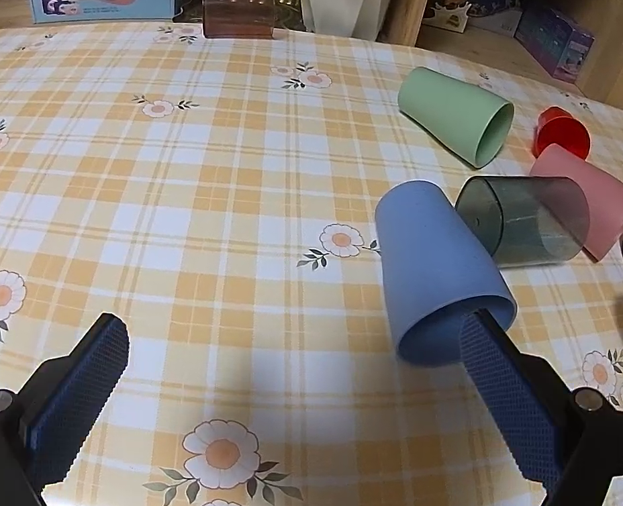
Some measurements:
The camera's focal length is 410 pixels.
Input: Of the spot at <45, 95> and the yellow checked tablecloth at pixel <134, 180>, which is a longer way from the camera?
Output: The spot at <45, 95>
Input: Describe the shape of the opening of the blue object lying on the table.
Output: The opening is round.
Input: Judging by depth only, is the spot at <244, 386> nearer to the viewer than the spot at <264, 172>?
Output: Yes
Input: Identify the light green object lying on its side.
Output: It is a cup.
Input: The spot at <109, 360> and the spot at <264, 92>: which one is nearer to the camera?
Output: The spot at <109, 360>
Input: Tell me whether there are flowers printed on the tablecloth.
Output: Yes, there are.
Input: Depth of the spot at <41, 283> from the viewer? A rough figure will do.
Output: Approximately 9 in
